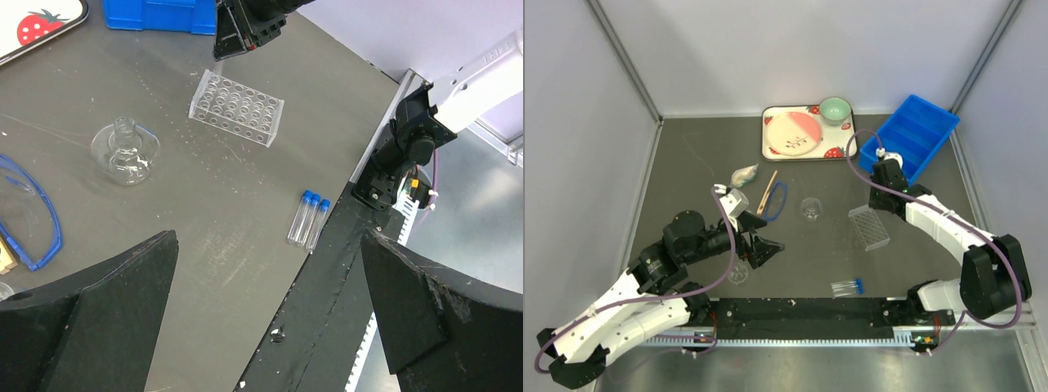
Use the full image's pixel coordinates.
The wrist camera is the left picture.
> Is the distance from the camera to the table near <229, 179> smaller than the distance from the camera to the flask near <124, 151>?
Nope
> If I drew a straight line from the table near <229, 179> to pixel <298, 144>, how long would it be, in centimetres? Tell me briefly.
Straight-line distance, the table near <229, 179> to pixel <298, 144>: 14.2cm.
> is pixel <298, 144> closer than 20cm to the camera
Nope
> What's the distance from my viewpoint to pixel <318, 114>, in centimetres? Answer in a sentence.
The camera sees pixel <318, 114> at a depth of 57.7cm.
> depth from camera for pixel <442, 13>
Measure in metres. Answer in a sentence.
The camera sees pixel <442, 13> at a depth of 0.619m.
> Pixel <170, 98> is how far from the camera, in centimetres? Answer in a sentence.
From the lens, pixel <170, 98> is about 48.8cm away.
